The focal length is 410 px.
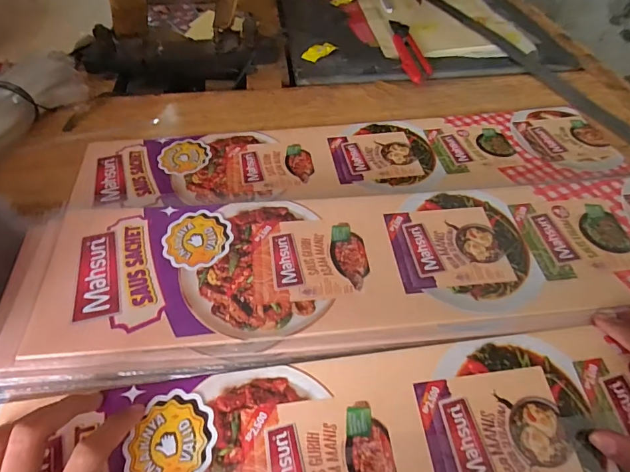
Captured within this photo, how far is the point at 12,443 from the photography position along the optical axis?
0.209m

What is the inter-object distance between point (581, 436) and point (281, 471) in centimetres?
18.3

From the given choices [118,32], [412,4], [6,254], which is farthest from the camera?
[412,4]

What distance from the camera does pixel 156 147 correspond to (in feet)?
1.436

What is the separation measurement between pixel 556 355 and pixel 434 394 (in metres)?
0.089

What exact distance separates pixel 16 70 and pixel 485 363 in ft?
1.798

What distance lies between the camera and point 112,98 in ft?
1.657

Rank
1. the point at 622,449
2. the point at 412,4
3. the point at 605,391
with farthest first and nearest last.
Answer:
1. the point at 412,4
2. the point at 605,391
3. the point at 622,449

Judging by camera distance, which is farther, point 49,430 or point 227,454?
point 227,454

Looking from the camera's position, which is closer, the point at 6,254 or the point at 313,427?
the point at 313,427

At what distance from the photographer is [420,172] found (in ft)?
1.377

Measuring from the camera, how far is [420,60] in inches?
21.73

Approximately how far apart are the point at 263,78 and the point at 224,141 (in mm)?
149

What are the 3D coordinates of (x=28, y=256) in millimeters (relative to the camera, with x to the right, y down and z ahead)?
(-214, 15, 311)

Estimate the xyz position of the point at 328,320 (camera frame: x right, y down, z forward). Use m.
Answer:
(0.009, 0.058, 0.285)

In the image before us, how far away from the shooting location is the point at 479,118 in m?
0.483

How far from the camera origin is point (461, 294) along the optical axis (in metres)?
0.303

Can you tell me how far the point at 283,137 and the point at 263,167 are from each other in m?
0.054

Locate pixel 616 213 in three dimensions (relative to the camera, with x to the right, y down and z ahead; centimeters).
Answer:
(26.0, -1.9, 35.6)

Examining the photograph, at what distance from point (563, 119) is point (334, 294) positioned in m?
0.372

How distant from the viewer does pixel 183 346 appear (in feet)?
0.897

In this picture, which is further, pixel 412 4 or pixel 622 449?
pixel 412 4

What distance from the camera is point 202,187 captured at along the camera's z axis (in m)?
0.399
